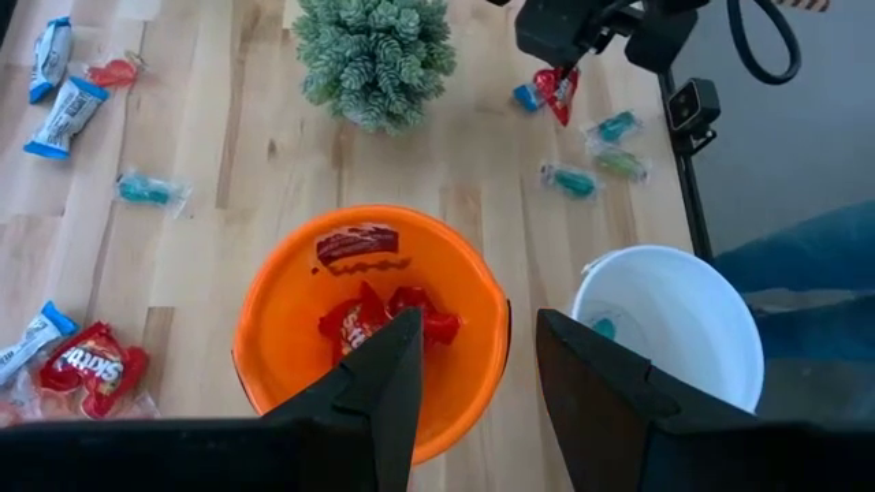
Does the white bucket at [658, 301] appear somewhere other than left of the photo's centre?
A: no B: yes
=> B
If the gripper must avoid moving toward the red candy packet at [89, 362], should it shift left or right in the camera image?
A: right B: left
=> A
